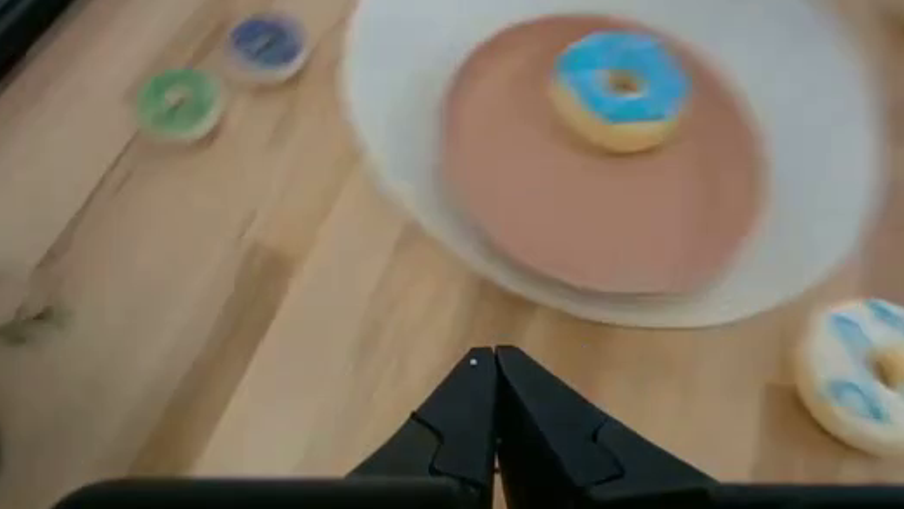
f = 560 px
[INFO] width (the small teal-iced donut located at 622,80): 80mm.
[INFO] the small teal-iced donut located at 622,80 distance from lens: 342mm.
